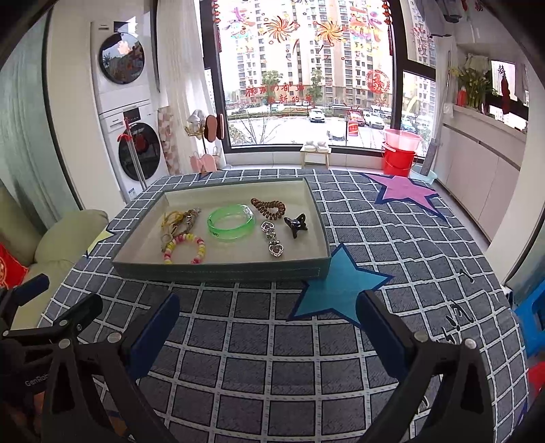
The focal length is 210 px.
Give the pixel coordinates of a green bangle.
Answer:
[231, 222]

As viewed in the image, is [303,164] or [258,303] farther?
[303,164]

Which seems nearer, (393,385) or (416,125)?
(393,385)

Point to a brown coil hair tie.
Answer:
[269, 207]

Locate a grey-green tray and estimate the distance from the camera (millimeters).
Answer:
[218, 271], 224 millimeters

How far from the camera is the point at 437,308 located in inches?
6.75

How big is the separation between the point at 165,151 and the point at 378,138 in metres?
2.066

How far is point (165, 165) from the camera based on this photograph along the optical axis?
1729 mm

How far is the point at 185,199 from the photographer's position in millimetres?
394

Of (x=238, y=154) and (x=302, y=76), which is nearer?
(x=302, y=76)

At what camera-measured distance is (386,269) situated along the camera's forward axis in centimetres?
23.2

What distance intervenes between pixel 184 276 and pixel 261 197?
0.209m

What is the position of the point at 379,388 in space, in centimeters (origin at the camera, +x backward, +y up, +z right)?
(-12.5, -13.7, 9.9)

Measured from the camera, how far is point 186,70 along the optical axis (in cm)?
141.7

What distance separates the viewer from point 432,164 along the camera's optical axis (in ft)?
4.990

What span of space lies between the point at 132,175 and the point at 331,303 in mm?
1662

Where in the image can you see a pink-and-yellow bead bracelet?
[185, 249]

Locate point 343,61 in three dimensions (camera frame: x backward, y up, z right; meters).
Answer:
(-1.330, 1.561, 0.695)

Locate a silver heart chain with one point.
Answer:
(271, 238)

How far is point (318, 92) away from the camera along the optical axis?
1.588 metres

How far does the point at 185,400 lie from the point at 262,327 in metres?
0.108

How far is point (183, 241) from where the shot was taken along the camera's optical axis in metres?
0.302

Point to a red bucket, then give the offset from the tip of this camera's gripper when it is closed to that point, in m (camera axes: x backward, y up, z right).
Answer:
(398, 153), offset (-1.314, 0.715, 1.129)
